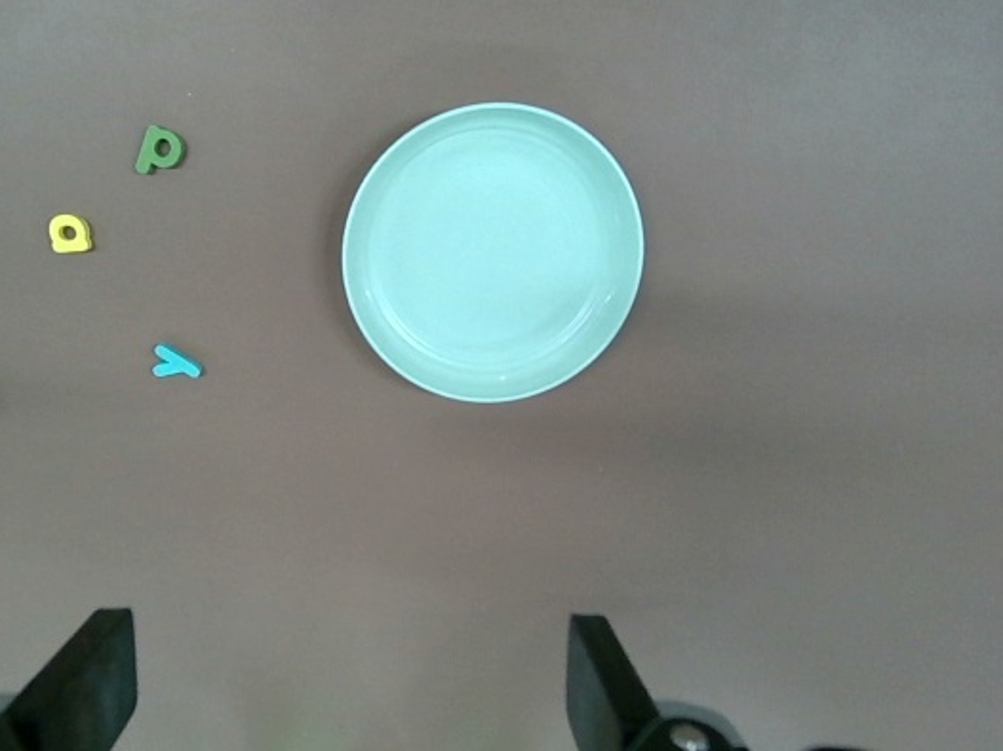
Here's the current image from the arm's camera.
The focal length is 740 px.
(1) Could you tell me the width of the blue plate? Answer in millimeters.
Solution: 197 mm
